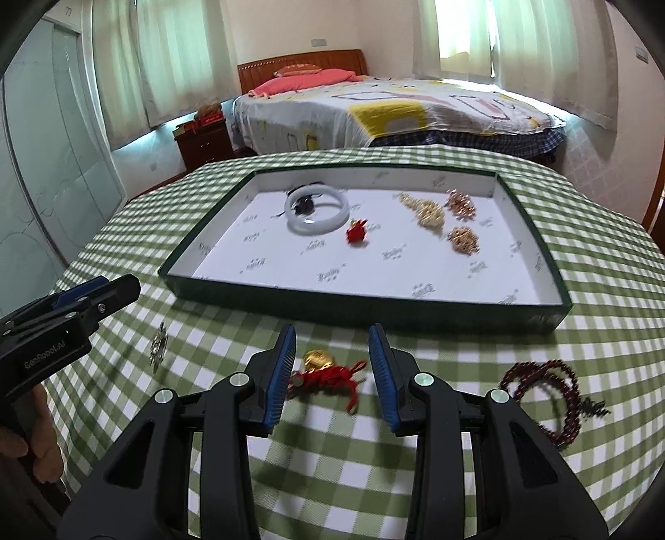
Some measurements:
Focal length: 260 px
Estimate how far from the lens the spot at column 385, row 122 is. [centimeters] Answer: around 53.4 cm
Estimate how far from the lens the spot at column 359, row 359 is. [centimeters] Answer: around 15.6 cm
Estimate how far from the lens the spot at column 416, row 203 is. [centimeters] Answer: around 26.9 cm
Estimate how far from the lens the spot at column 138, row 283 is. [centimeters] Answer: around 13.5 cm
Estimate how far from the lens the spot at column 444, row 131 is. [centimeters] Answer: around 60.1 cm
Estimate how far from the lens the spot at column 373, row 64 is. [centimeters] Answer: around 208.1 cm
